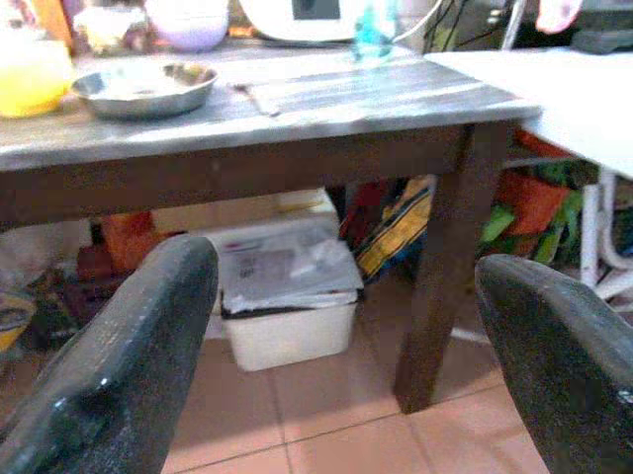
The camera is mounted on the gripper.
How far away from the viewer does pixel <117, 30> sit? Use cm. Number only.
65.4
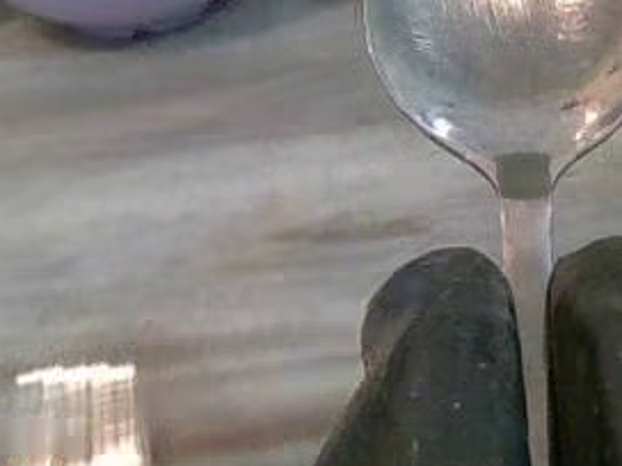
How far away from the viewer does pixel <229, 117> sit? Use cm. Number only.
33.4
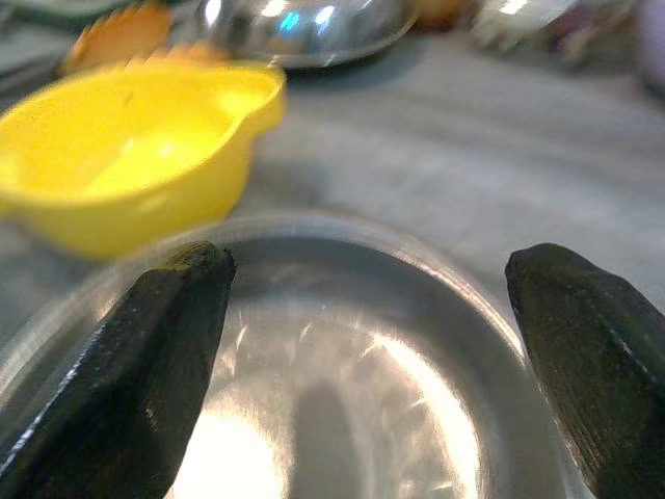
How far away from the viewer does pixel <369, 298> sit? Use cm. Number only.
15.7
